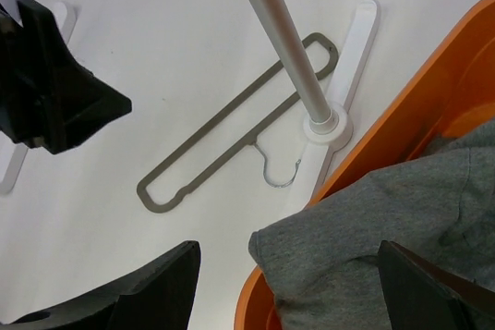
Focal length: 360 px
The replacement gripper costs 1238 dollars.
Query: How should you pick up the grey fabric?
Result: Pinch a fold gently and lift slowly.
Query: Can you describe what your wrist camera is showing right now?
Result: I'm looking down at a white surface with a grey clothes hanger lying on it, next to a pale pole and a white bar. An orange container holding grey fabric is on the right. Dark gripper parts show at the edges of the view.
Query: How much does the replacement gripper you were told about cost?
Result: The replacement gripper costs 1238 dollars.
Query: Sideways adjustment for the point near 427,245? Round it.
Result: For the point near 427,245: 0.09 m to the right.
Query: how far ahead of the gripper tips is the point near 427,245 along its axis
Round it.
Result: That'd be 0.05 m.
